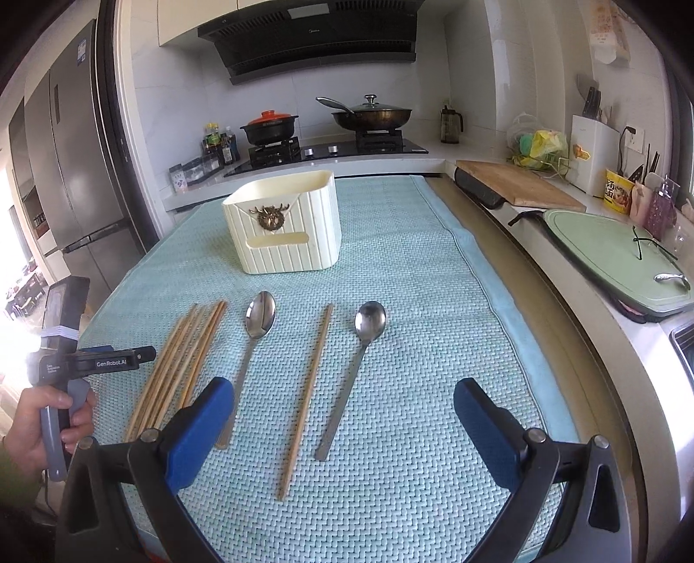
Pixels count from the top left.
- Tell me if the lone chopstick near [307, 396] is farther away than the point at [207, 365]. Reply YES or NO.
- NO.
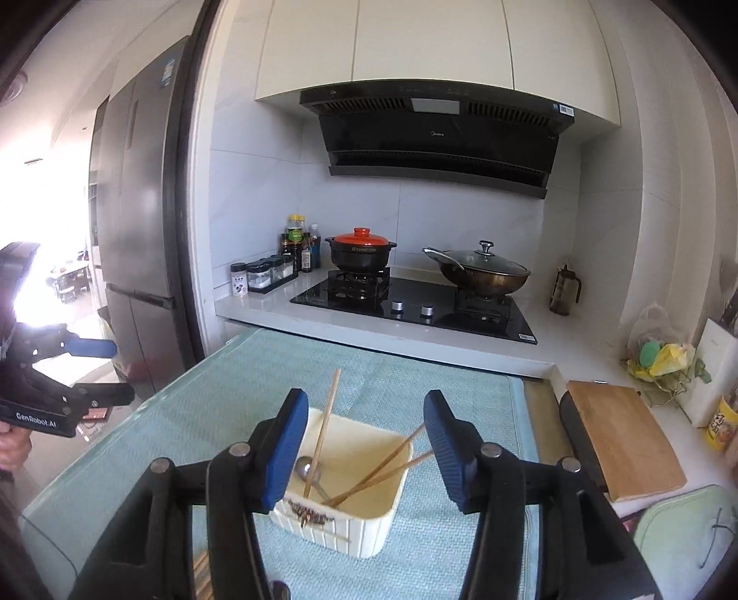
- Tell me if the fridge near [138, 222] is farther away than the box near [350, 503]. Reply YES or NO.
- YES.
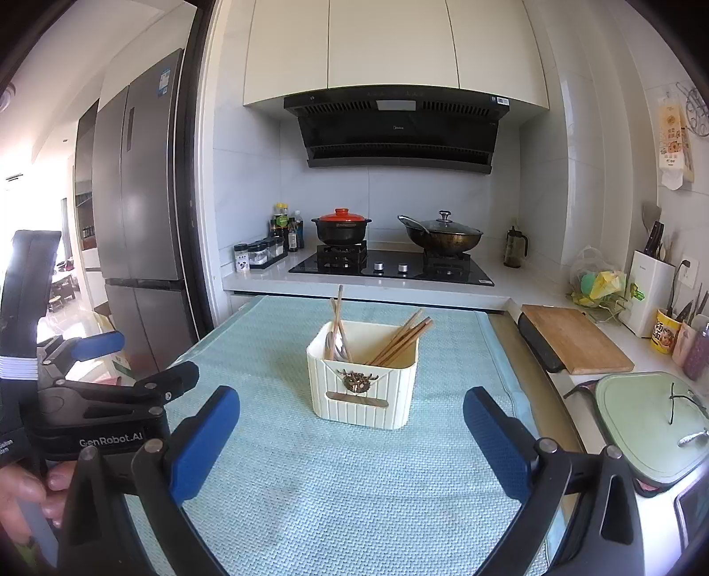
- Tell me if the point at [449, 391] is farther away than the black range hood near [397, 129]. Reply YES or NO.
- NO.
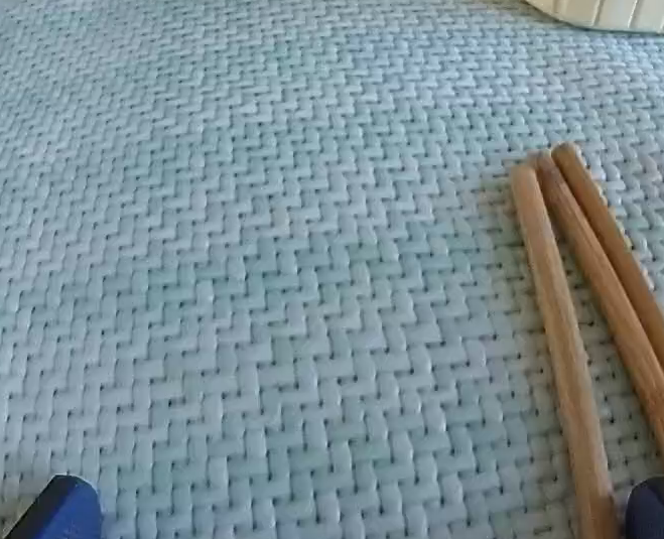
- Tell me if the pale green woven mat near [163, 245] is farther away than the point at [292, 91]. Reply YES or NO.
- NO.
